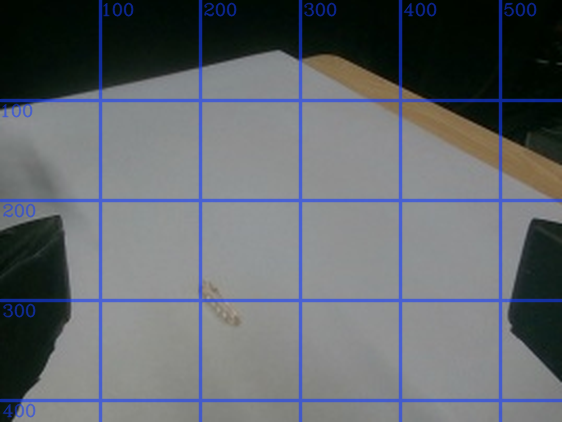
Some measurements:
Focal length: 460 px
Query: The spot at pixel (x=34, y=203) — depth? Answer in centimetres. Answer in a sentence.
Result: Measured from the camera, the spot at pixel (x=34, y=203) is 33.9 cm away.
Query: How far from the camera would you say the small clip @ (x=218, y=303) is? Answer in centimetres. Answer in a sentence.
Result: The distance from the camera to the small clip @ (x=218, y=303) is 28.3 cm.
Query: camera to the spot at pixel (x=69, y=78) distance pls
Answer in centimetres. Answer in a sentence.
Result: In this image, the depth of the spot at pixel (x=69, y=78) is roughly 53.2 cm.
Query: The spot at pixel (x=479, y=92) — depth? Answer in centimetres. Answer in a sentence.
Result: The picture puts the spot at pixel (x=479, y=92) at a depth of 148.8 cm.
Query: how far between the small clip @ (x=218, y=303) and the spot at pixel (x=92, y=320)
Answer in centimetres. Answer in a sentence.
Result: The direct distance between the small clip @ (x=218, y=303) and the spot at pixel (x=92, y=320) works out to 7.6 cm.
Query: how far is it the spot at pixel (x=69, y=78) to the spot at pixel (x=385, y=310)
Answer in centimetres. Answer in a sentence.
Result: The 3D distance between the spot at pixel (x=69, y=78) and the spot at pixel (x=385, y=310) comes to 46.0 cm.
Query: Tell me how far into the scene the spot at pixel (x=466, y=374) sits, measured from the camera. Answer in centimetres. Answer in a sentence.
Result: From the look of it, the spot at pixel (x=466, y=374) is 26.3 cm from the camera.
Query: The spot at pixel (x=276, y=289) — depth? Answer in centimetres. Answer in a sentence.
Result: The spot at pixel (x=276, y=289) appears at a camera distance of 29.8 cm.
